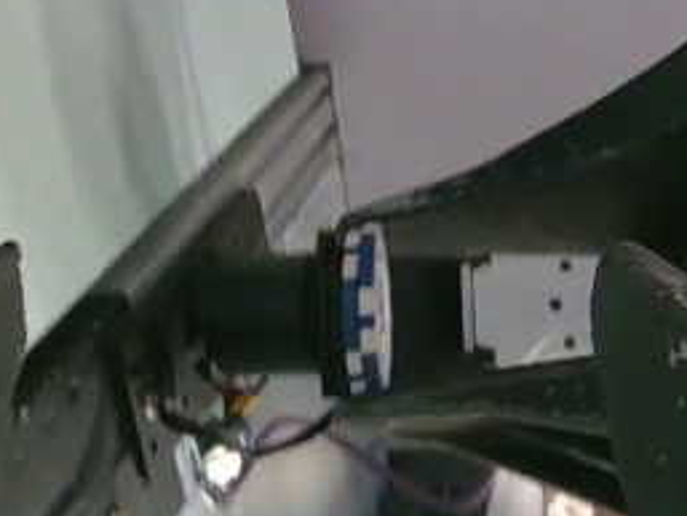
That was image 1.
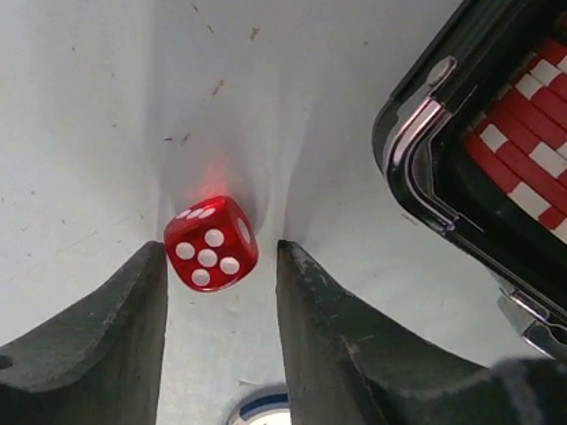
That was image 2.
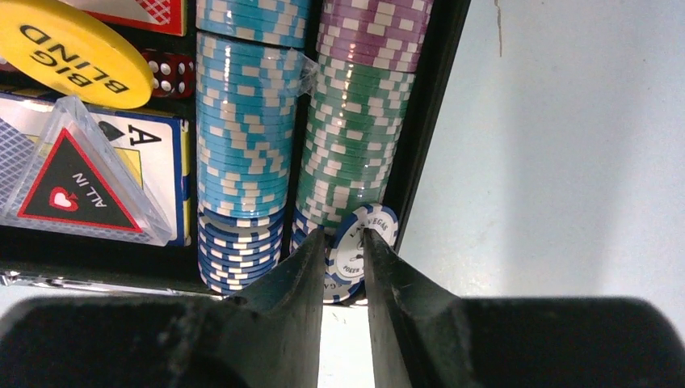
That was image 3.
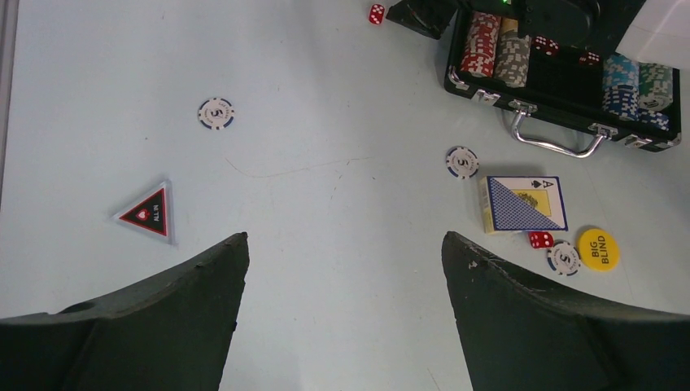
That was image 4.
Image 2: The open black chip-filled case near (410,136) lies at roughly 4.2 inches from the camera.
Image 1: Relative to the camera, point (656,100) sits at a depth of 9.5 inches.
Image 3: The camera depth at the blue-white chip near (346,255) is 6.2 inches.
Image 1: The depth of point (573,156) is 9.9 inches.
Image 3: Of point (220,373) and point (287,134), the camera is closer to point (220,373).
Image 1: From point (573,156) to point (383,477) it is 28.6 inches.
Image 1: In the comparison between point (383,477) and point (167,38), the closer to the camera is point (167,38).
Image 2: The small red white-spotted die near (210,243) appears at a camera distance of 5.6 inches.
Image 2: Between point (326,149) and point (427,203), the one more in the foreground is point (427,203).
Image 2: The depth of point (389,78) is 5.4 inches.
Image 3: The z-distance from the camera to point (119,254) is 6.5 inches.
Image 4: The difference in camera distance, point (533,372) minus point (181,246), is -11.4 inches.
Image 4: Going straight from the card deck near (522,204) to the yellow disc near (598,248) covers 4.4 inches.
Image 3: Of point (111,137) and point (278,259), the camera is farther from point (278,259).
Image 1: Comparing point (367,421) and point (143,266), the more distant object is point (143,266).
